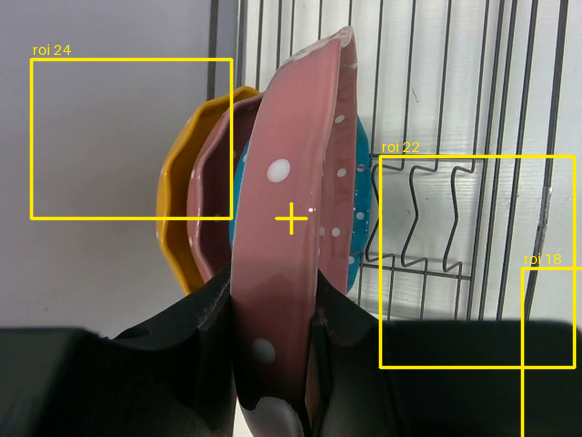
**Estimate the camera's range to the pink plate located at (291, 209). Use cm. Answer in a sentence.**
Its depth is about 9.4 cm.

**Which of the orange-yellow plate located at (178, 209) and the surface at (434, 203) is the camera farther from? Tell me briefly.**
the surface at (434, 203)

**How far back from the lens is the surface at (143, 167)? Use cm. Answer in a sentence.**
The depth is 32.8 cm.

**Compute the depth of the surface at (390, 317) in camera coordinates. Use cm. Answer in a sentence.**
That's 37.2 cm.

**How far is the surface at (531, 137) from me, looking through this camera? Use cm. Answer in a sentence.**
The surface at (531, 137) sits about 31.4 cm away.

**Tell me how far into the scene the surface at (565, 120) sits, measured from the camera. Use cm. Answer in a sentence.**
That's 30.4 cm.

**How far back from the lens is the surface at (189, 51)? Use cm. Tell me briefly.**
Close to 36.8 cm.

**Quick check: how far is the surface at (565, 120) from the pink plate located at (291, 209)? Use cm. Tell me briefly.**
Estimated: 33.0 cm.

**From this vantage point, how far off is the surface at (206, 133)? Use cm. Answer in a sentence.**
The surface at (206, 133) sits about 25.0 cm away.

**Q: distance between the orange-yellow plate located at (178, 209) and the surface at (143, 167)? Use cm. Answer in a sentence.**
They're about 11.5 cm apart.

